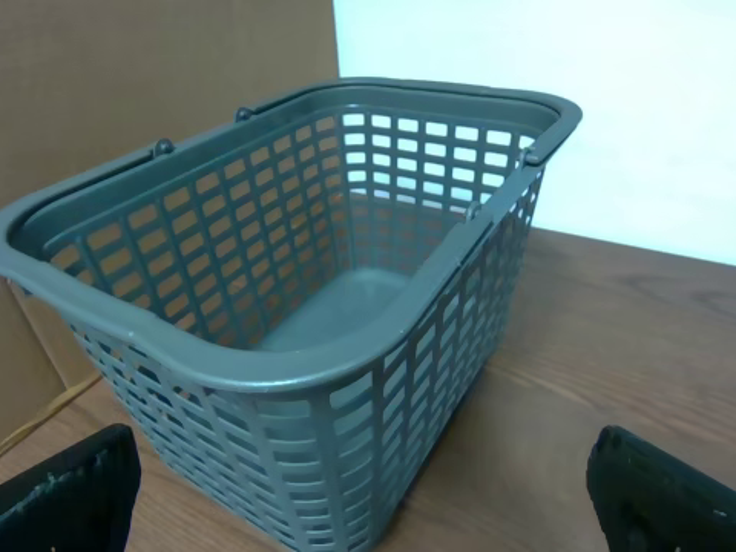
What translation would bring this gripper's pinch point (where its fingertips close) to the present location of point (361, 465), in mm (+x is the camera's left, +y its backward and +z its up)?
(2, -203, -80)

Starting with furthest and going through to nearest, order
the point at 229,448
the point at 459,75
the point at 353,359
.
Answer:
the point at 459,75 > the point at 229,448 > the point at 353,359

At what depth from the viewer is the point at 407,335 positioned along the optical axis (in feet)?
0.69

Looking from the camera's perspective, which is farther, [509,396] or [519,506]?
[509,396]

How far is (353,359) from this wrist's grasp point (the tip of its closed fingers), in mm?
101

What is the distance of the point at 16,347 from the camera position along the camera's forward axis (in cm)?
48.9

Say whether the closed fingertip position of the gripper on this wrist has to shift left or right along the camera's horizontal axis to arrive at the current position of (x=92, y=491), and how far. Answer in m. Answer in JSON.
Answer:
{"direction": "left", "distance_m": 0.043}

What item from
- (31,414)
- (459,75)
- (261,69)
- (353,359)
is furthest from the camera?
(459,75)

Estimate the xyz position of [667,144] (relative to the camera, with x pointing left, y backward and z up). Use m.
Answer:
(-0.400, -0.667, 0.175)

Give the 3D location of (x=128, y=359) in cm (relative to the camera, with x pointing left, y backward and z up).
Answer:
(14.0, -28.6, -4.9)

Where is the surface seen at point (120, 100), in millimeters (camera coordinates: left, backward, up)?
(259, -512, 183)

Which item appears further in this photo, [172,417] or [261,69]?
[261,69]

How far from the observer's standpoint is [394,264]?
682 mm

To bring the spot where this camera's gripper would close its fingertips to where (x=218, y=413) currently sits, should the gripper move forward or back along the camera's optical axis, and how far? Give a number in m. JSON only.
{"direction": "forward", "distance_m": 0.180}

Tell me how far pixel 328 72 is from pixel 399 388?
2.161ft

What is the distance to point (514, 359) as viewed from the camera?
0.58 meters

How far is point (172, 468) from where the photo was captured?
442 mm

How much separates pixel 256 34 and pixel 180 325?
0.41 metres

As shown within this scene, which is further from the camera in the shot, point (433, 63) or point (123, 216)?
point (433, 63)

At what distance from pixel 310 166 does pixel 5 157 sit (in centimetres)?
29.8

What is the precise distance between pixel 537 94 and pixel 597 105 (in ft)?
0.83

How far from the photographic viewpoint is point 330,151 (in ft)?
1.97

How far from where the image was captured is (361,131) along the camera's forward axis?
0.59 m

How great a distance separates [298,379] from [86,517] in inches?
4.39

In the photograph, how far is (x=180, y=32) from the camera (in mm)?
553

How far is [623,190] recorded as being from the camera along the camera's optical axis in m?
0.72

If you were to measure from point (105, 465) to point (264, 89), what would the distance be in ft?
2.23
